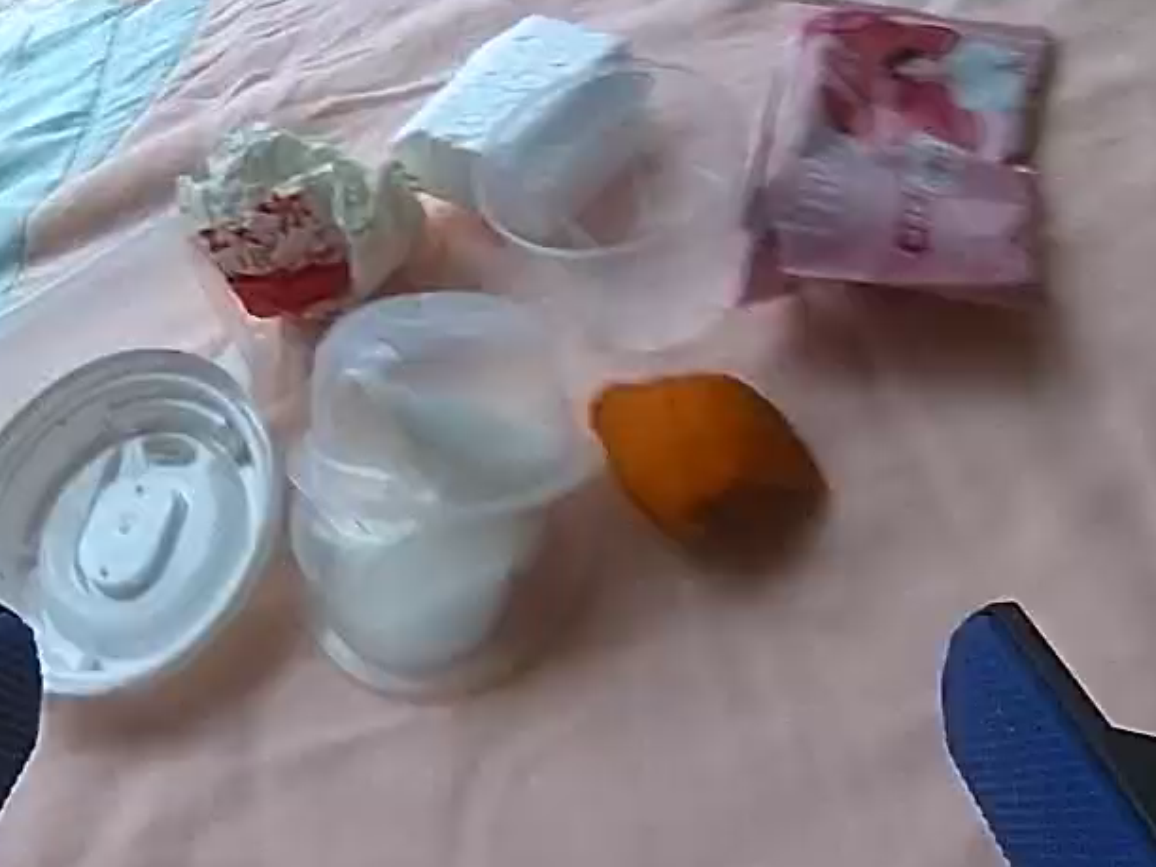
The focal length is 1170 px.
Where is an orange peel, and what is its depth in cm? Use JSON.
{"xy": [701, 450], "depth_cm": 23.5}
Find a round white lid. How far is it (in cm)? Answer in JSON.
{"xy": [125, 516], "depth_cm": 28.6}
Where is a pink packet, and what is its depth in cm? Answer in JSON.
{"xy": [900, 167], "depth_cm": 26.8}
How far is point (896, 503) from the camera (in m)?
0.236
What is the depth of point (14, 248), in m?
0.393
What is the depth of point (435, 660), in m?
0.242
